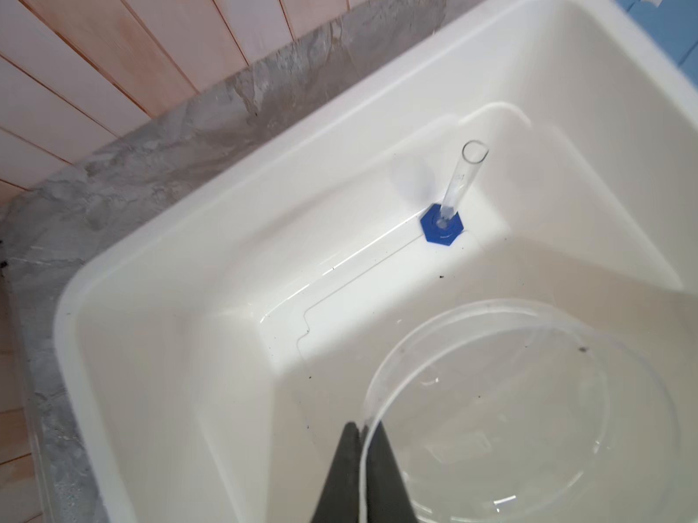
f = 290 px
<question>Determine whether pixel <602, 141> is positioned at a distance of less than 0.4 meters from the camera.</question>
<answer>Yes.</answer>
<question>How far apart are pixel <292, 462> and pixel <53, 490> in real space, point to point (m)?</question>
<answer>Roughly 0.292 meters.</answer>
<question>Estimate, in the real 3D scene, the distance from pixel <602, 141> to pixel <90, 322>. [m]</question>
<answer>Roughly 0.302 meters.</answer>
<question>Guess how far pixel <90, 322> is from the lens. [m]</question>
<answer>Roughly 0.163 meters.</answer>
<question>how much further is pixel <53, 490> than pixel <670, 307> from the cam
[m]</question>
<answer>Roughly 0.156 meters.</answer>
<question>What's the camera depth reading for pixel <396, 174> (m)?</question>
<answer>Roughly 0.234 meters.</answer>
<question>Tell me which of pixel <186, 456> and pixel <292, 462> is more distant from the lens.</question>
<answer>Pixel <292, 462>.</answer>
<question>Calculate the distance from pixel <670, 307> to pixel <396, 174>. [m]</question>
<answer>Roughly 0.194 meters.</answer>
